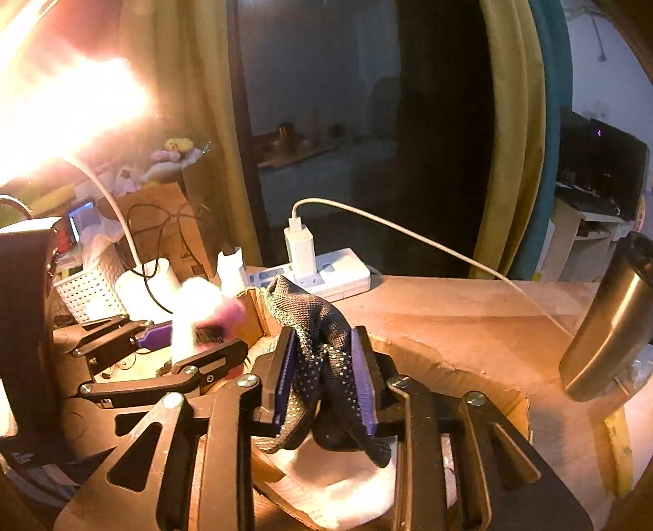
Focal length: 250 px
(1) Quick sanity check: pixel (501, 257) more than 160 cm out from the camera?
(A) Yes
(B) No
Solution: B
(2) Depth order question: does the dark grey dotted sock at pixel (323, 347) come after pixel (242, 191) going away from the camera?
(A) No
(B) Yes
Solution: A
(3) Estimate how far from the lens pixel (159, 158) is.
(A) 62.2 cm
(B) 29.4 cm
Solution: B
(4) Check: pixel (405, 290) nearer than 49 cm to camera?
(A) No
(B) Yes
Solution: B
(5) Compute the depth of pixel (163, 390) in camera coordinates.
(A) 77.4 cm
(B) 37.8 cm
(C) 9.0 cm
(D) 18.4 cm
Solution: C
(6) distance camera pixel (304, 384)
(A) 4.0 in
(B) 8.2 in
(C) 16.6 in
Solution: A
